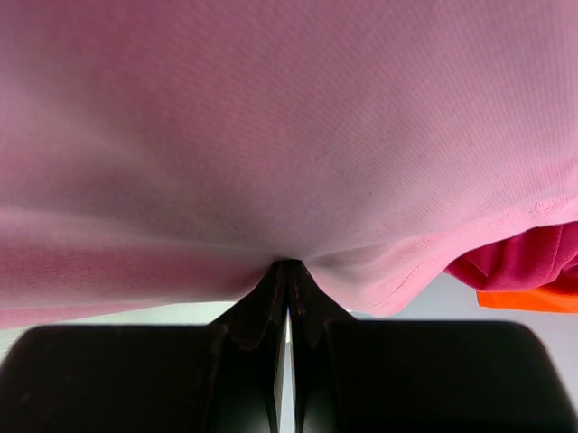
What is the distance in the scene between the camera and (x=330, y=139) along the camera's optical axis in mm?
99

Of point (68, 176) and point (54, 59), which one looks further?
point (68, 176)

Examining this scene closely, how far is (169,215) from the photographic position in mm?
112

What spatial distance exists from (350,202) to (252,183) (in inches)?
1.40

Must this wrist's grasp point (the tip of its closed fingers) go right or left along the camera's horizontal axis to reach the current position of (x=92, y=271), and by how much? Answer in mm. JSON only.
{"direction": "left", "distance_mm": 62}

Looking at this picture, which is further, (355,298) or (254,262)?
(355,298)

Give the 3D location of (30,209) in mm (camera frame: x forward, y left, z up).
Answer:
(95, 69, 1)

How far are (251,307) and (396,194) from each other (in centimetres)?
6.3

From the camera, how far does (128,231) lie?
11.1cm

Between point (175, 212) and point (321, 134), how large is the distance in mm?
51

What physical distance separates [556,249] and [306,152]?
0.440ft

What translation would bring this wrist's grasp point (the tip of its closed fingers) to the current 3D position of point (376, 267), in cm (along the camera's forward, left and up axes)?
(0.6, -3.9, -0.2)

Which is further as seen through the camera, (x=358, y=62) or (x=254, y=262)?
(x=254, y=262)

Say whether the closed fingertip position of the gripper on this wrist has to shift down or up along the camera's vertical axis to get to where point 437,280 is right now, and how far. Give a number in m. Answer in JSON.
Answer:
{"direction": "down", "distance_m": 0.050}

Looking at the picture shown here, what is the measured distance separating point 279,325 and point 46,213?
0.233 ft

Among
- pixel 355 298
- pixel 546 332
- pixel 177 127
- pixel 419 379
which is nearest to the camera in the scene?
pixel 419 379

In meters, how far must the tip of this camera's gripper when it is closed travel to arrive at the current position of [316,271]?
0.02

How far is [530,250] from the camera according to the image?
164mm

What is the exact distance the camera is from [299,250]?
142mm

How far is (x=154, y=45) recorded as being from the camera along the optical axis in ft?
0.24

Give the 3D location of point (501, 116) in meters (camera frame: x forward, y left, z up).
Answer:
(0.102, -0.063, 0.029)

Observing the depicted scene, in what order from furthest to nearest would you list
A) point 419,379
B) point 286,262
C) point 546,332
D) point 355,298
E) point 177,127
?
1. point 546,332
2. point 355,298
3. point 286,262
4. point 177,127
5. point 419,379

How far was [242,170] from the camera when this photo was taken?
10.3 centimetres

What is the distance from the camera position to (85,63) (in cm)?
7.3

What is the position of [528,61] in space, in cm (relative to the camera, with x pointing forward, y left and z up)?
(8.9, -6.2, 3.9)

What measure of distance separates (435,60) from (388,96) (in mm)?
14

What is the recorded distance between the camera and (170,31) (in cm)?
7.2
